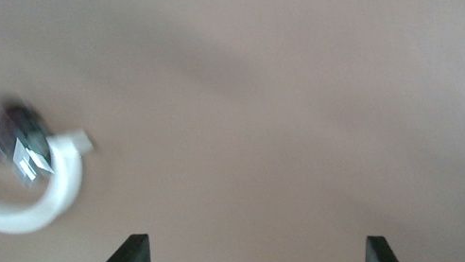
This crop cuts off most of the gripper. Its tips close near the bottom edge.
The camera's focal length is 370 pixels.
Sideways adjustment for the white curved clamp, in cm? No need to be exact. Use signs: + is right.
Answer:
-30
How far does the TCP still need to travel forward to reach the level of the white curved clamp, in cm? No need to be exact.
Answer:
24
